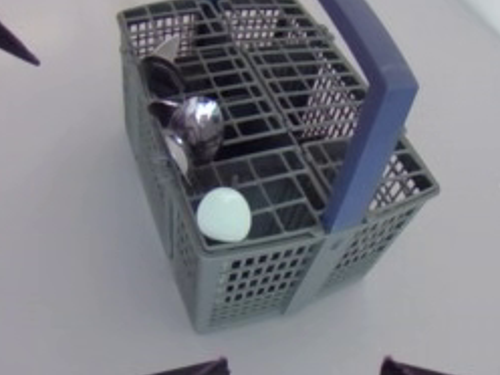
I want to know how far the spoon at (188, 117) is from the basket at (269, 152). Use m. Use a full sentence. The real-world distance between the spoon and the basket is approximately 0.051 meters.
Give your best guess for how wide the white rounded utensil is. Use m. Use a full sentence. The white rounded utensil measures 0.024 meters across.
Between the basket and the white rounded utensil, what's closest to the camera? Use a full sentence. From the camera's viewpoint, the closer of the basket and the white rounded utensil is the white rounded utensil.
